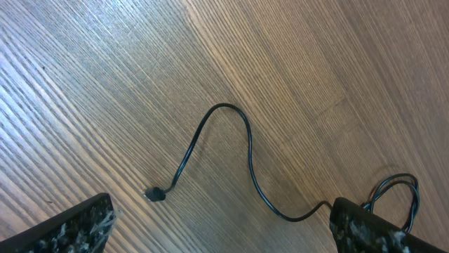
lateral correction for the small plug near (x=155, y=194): Left
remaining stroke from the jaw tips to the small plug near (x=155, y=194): 10.1 cm
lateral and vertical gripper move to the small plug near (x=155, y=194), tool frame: 6.8 cm left and 8.6 cm down
